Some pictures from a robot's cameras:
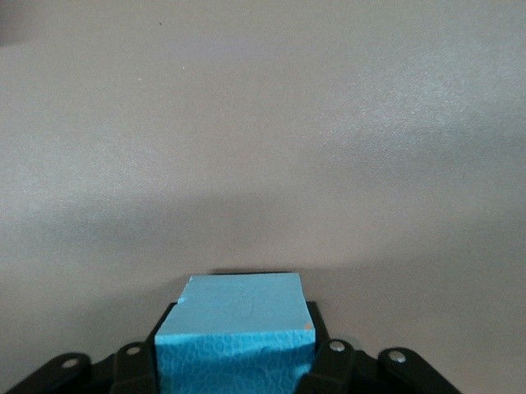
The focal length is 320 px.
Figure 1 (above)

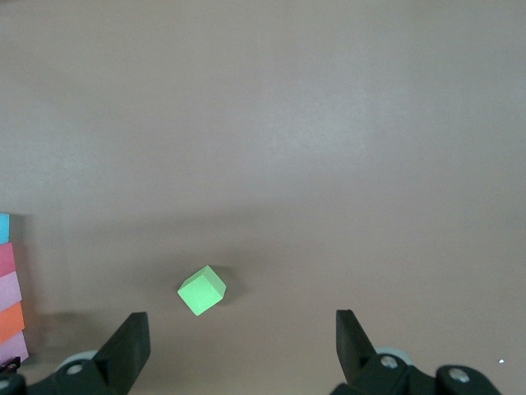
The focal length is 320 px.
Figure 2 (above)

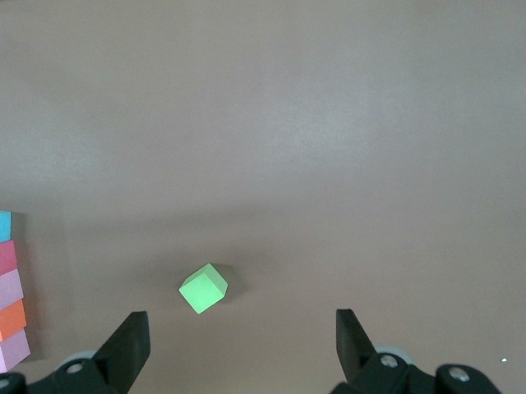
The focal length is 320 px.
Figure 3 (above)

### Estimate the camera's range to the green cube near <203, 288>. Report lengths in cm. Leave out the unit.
57.6

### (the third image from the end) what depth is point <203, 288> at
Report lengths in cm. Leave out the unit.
15.6

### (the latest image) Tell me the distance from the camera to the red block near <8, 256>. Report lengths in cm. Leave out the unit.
61.8

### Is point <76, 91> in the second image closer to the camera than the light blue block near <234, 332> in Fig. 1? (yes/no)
no

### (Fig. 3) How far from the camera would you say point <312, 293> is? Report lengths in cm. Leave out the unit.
63.8

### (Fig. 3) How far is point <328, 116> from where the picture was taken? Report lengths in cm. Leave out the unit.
59.9

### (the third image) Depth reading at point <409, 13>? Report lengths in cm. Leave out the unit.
57.5

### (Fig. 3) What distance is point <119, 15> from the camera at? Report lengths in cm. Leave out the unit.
58.5

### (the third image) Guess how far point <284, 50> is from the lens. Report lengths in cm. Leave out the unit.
58.7

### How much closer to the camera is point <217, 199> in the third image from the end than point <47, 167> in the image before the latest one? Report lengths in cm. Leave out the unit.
44.3

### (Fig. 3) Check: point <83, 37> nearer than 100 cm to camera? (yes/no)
yes

